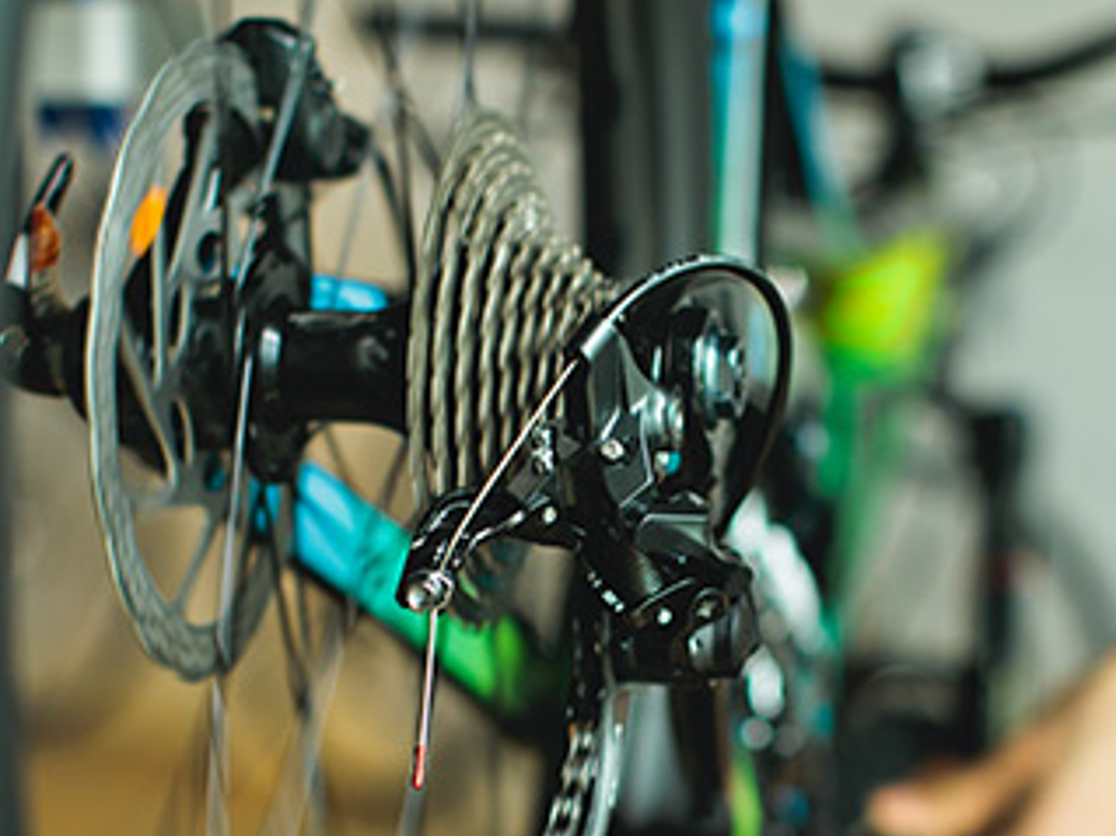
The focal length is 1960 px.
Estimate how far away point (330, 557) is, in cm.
56.2
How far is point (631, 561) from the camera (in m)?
0.492
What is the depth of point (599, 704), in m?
0.496
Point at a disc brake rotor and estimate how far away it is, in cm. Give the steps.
Position in the image: (169, 376)
Edge pixels: (176, 61), (176, 669)
Size in pixels = 669 − 61 = 608 px
Physical size ≈ 15.5 cm
Distance from the camera = focal length × physical size ÷ size in pixels = 1960 × 15.5 ÷ 608 = 50.0 cm
